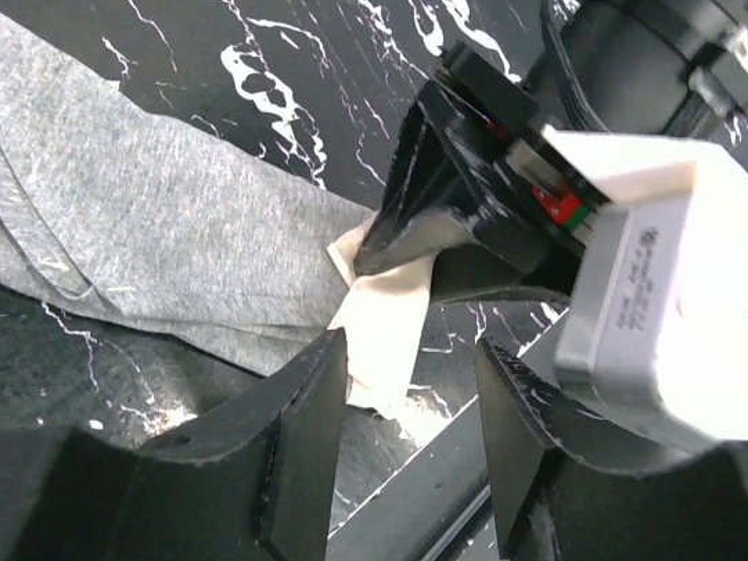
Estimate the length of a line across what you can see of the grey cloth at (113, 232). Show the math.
Real size ~ 7.9 cm
Endpoints: (71, 311), (174, 121)
Size in the image = sqrt((174 - 71)**2 + (311 - 121)**2) = 216 px
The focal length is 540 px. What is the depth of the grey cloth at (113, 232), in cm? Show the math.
Distance = focal length * real size / size in the image = 540 * 7.9 / 216 = 19.8 cm
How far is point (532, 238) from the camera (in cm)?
13.8
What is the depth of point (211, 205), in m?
0.21
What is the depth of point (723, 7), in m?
0.14
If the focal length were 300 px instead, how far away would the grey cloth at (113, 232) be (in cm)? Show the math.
Distance = focal length * real size / size in the image = 300 * 7.9 / 216 = 11.0 cm
